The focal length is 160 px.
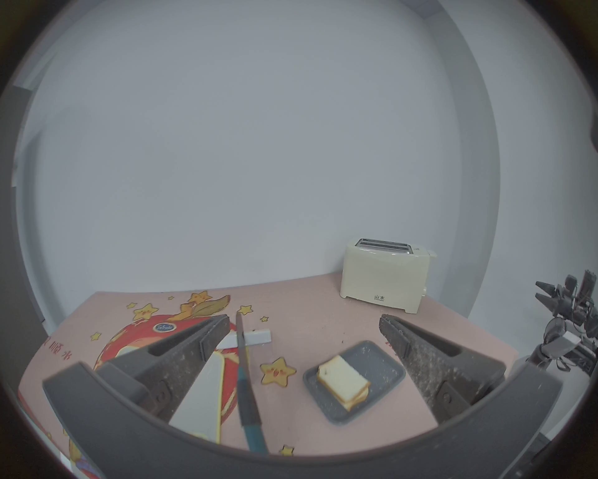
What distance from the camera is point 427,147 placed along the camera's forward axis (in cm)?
66.7

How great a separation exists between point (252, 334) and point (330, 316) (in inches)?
7.75

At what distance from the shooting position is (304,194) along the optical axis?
53.1 cm

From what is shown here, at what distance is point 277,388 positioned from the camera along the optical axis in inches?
8.24

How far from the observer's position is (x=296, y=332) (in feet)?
1.12

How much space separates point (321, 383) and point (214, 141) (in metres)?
0.63

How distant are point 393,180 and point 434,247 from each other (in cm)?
58.0

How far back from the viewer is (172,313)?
360mm

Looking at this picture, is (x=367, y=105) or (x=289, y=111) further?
(x=367, y=105)

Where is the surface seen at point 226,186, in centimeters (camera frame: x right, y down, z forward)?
(-21.5, -16.2, 45.4)

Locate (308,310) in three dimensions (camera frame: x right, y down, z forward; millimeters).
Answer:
(25, 187, 418)

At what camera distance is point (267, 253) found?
540mm

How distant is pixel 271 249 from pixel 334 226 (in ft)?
0.79

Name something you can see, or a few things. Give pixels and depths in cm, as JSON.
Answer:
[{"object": "bread", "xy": [343, 380], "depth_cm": 20.9}]

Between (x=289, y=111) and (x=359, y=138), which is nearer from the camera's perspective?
(x=289, y=111)

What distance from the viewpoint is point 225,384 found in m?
0.20

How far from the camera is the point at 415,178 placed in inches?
26.54

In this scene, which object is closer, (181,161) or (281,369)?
(281,369)
